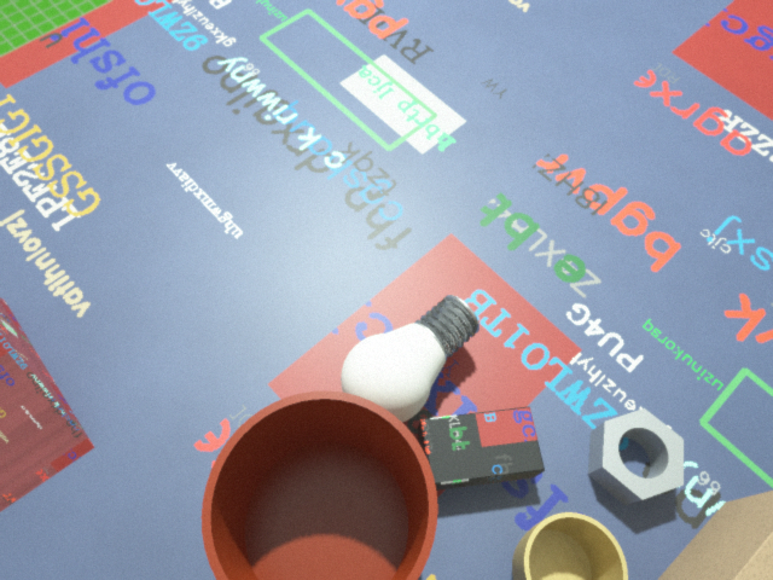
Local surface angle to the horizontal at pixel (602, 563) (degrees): 85
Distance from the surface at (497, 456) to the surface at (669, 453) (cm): 8
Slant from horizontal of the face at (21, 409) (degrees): 41
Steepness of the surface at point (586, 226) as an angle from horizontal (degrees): 0
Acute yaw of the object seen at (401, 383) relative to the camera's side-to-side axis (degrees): 42
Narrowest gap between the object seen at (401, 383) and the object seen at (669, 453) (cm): 8
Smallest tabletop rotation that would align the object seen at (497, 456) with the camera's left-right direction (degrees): 8
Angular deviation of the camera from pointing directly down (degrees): 27
